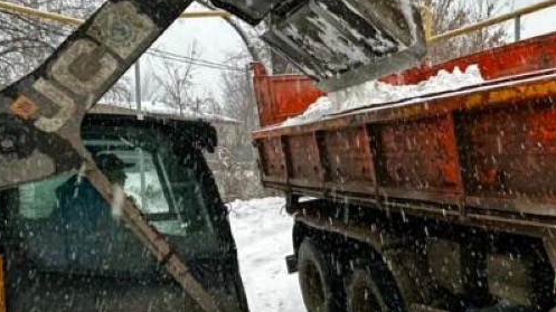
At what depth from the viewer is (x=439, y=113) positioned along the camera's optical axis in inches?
118

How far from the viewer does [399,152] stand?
11.6ft

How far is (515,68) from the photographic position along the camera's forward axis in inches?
141

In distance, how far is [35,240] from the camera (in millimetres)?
3880

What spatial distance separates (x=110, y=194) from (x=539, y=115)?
2.36 metres

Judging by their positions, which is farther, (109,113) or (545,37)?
(109,113)

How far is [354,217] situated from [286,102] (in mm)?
1762

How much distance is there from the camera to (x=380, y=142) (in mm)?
3724

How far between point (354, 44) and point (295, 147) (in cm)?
153

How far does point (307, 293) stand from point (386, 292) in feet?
5.92

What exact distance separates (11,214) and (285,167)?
239cm

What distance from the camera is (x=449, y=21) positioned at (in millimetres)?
12478

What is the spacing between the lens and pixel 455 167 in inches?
117

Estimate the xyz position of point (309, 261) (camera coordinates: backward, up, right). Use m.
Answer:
(-5.72, -0.98, 0.31)

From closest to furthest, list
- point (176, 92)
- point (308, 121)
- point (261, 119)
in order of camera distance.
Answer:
point (308, 121) < point (261, 119) < point (176, 92)

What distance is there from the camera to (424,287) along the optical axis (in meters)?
3.89

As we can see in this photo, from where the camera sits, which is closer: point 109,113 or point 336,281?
point 109,113

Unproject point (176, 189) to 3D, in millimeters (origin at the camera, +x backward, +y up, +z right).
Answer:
(-4267, -229, -618)

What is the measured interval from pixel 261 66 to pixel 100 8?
3211 mm

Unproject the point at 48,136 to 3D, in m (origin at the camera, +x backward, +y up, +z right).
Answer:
(-3.56, 0.08, -1.13)

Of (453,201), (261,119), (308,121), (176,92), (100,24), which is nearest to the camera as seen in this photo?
(453,201)

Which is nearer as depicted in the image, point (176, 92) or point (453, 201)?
point (453, 201)

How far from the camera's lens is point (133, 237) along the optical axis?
3996mm
